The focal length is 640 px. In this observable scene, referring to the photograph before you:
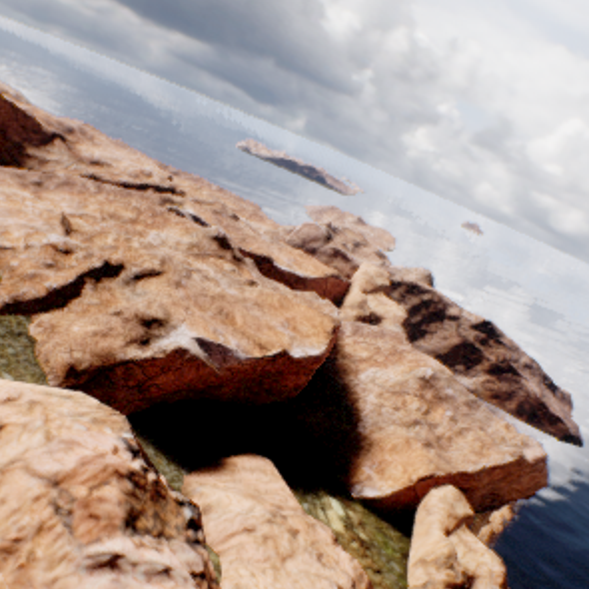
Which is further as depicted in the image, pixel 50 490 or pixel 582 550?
pixel 582 550

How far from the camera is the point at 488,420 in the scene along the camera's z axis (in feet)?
219

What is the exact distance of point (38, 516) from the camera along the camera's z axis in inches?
850

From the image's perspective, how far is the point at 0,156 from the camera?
237 ft

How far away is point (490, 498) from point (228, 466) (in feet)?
106

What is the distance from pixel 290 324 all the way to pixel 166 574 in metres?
34.6

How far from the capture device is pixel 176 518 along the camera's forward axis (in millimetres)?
24821

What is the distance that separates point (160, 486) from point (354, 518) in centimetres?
2687

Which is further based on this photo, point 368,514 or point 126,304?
point 368,514

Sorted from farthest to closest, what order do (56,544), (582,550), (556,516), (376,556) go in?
1. (556,516)
2. (582,550)
3. (376,556)
4. (56,544)

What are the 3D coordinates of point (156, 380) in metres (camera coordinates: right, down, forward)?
(-8.77, 5.58, 39.44)

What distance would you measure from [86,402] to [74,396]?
2.32ft

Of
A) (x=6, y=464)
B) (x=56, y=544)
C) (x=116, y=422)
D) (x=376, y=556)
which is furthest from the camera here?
(x=376, y=556)

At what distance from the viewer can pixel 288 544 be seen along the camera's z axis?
3268 cm

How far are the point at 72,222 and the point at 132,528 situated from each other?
41.4 metres

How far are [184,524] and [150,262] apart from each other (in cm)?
2998

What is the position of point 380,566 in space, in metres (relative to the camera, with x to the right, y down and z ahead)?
(6.02, 19.34, 43.83)

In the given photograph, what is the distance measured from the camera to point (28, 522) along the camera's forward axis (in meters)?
21.4

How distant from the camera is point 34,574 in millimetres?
20118

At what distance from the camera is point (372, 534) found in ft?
156

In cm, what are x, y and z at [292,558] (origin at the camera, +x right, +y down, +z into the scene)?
(-12, 1383, 3198)

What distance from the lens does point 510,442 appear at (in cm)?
6284

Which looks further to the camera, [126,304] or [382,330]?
[382,330]
